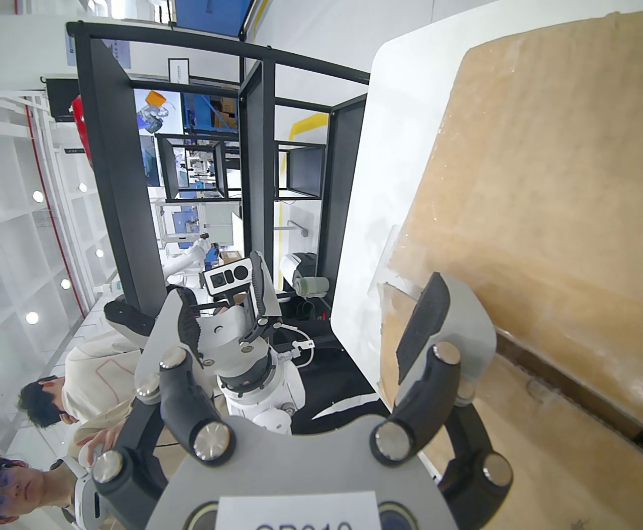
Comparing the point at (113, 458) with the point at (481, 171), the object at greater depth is the point at (481, 171).
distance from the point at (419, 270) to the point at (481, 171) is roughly 2 inches
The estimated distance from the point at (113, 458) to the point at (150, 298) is 28 inches.
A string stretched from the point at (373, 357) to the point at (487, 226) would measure 17 inches.
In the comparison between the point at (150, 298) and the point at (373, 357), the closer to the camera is the point at (373, 357).
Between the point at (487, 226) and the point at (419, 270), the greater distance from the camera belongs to the point at (419, 270).
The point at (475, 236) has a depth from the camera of 4 inches.
